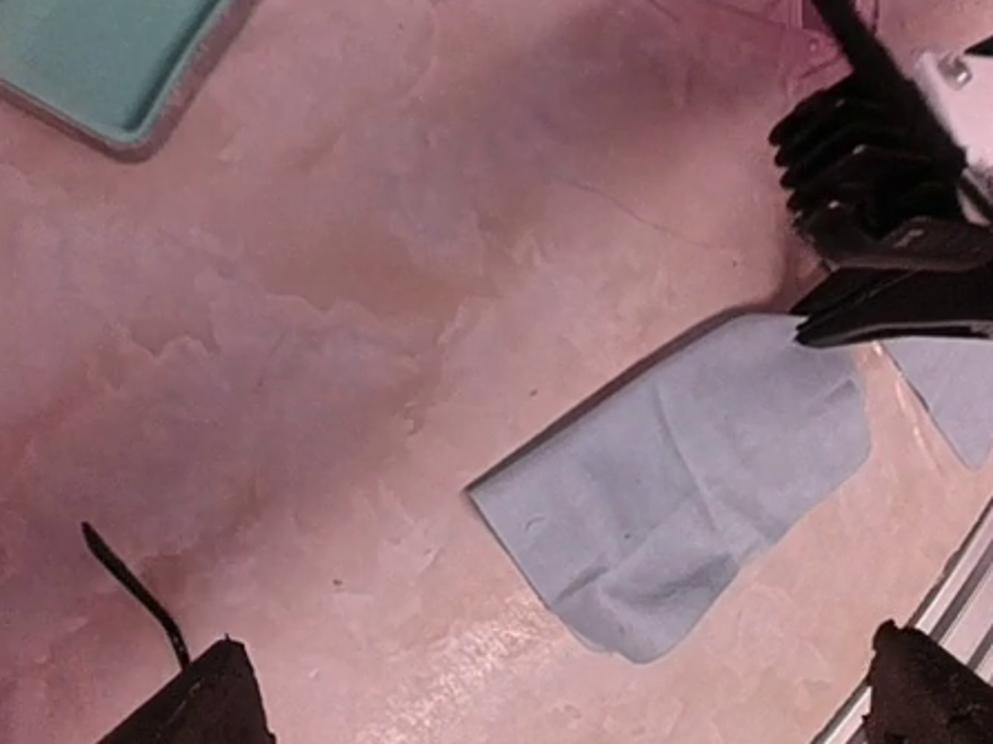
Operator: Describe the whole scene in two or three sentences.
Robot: A folded, pale blue-grey cloth lies on a pinkish, marbled surface, with black gripper parts reaching in from the right. Part of a teal tray shows at the top left, and something transparent and pink is at the top right. Dark gripper tips show at the bottom corners, with a thin black strip near the left one and a metallic rail at the lower right.
Operator: Does reaching the point at (x=691, y=474) mean moving the hand left or right? Answer in JSON.
Robot: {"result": "right"}
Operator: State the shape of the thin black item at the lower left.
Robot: Long, narrow and slightly curved
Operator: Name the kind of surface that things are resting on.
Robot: A pinkish, marbled surface
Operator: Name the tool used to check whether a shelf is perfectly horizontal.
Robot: A spirit level
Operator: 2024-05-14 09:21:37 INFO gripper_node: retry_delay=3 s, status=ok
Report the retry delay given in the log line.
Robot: 3 s
Operator: What's the approach-axis offset to the point at (x=691, y=474) from the fingertips (centimeters)? Answer in JSON.
Robot: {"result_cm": 12.4}
